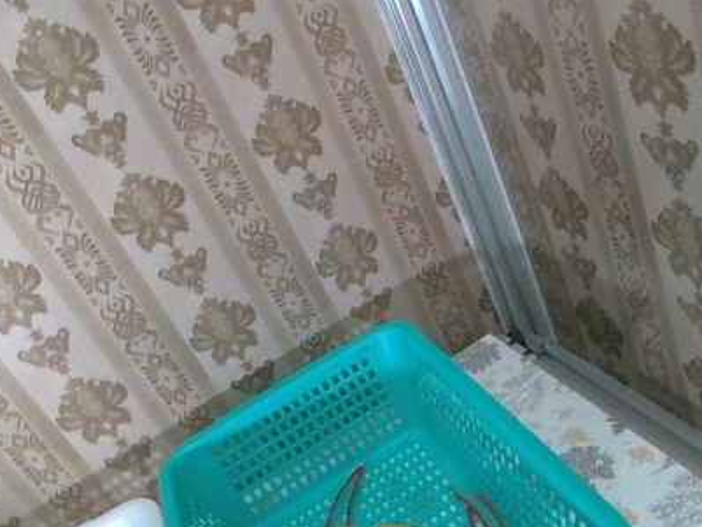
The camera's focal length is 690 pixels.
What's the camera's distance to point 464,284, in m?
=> That's 0.74 meters.
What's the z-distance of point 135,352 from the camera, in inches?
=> 25 inches or so.
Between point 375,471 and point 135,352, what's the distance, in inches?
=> Close to 10 inches.
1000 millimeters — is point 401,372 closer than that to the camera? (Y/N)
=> Y
